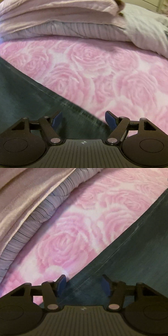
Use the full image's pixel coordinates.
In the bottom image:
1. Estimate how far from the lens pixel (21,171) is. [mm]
108 mm.
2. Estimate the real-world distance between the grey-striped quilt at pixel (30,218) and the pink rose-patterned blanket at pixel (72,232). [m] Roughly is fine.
0.08 m.
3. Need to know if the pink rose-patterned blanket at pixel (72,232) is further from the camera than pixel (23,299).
Yes.
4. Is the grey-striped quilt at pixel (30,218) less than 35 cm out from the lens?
Yes.
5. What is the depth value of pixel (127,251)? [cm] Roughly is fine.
15 cm.
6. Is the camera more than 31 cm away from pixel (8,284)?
No.
